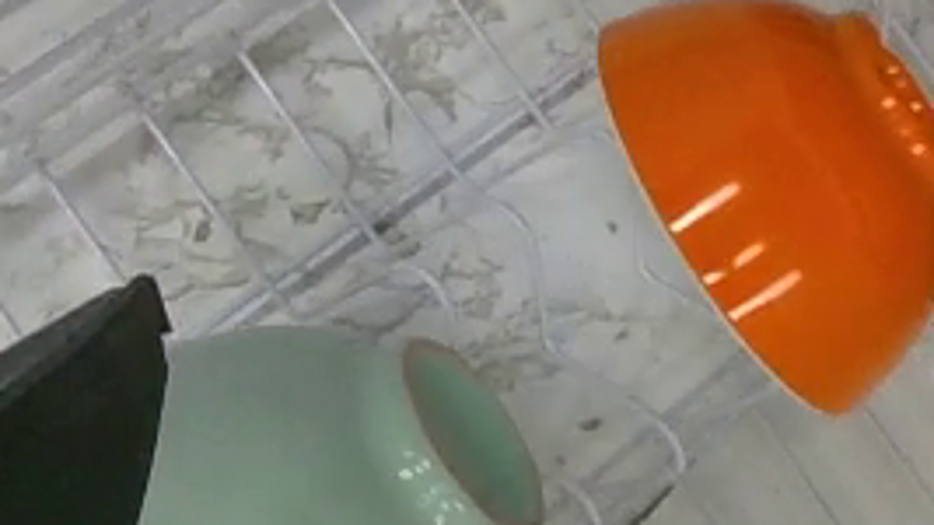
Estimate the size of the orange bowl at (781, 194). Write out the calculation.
True size ~ 9.8 cm
Opposite edges: (697, 2), (910, 344)
Apparent size = sqrt((910 - 697)**2 + (344 - 2)**2) = 403 px
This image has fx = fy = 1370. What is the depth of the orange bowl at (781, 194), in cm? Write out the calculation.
Depth = focal length * true size / apparent size = 1370 * 9.8 / 403 = 33.3 cm
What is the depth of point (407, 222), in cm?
40.6
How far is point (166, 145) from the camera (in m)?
0.39
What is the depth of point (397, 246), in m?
0.40
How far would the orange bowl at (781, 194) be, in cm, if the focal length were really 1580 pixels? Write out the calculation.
Depth = focal length * true size / apparent size = 1580 * 9.8 / 403 = 38.4 cm
